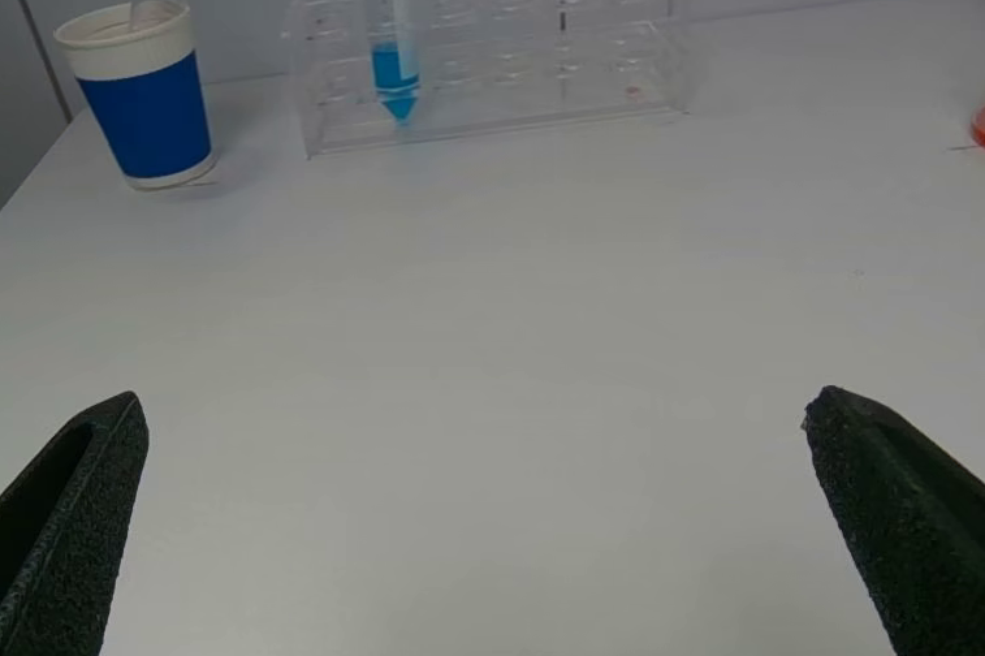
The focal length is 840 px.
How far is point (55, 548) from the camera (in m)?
0.09
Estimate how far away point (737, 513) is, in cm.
27.1
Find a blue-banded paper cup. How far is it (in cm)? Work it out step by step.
Pixel: (132, 64)
Edge pixels: (90, 104), (199, 86)
Size in the image = sqrt((199 - 90)^2 + (104 - 86)^2) = 110 px
Physical size: about 6.3 cm
Depth = focal length * physical size / size in the image = 840 * 6.3 / 110 = 48.1 cm
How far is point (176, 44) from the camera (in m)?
0.47
